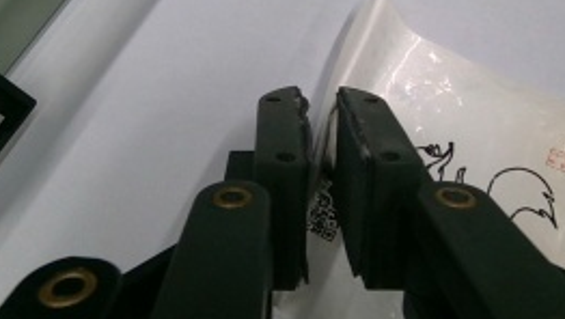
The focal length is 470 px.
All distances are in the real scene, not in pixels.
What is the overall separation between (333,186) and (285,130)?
0.022m

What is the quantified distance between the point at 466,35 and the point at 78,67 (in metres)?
0.102

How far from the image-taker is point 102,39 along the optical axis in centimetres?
12.0

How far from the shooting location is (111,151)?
112 millimetres

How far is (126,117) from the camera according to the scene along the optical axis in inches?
4.50

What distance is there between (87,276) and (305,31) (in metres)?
0.087

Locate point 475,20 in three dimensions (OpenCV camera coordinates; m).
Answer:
(0.053, -0.038, 0.126)

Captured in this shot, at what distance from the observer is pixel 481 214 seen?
0.209 feet

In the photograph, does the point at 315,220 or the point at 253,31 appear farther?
the point at 253,31

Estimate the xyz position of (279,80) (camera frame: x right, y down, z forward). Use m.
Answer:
(-0.001, -0.020, 0.119)

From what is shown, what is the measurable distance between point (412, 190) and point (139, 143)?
69mm

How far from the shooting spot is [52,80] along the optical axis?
0.117m

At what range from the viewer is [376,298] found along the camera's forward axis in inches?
4.09

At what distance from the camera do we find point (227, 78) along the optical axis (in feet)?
0.388

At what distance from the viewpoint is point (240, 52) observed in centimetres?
12.0

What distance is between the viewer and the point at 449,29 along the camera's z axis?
125 millimetres

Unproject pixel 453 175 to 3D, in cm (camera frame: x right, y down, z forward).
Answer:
(4.0, 0.4, 10.9)

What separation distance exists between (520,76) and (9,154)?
0.424 feet

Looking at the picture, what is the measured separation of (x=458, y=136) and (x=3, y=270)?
0.108 meters
